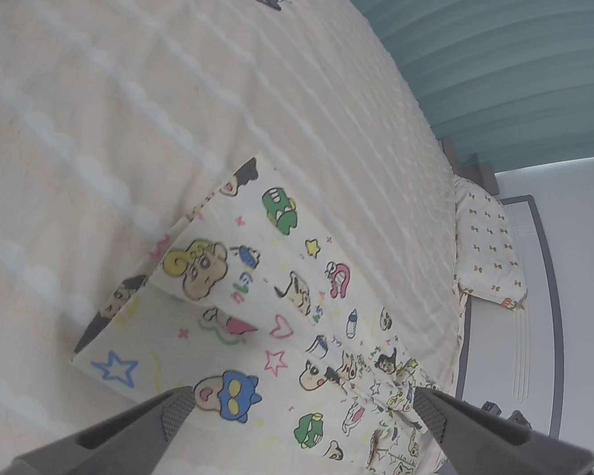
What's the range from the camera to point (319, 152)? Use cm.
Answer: Approx. 31.1 centimetres
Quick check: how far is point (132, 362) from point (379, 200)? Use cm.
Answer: Approx. 41.1 centimetres
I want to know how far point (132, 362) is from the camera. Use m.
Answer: Approx. 0.105 metres
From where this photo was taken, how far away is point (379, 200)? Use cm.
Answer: Approx. 40.6 centimetres
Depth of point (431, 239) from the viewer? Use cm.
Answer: Approx. 61.5 centimetres
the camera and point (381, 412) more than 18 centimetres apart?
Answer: Yes
